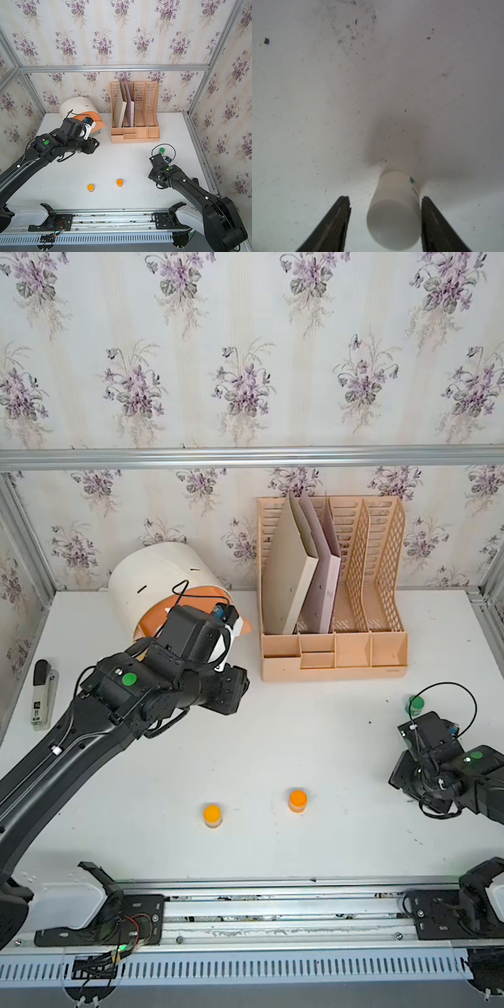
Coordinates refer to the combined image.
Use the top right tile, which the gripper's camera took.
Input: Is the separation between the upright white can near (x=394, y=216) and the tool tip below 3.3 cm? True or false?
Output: True
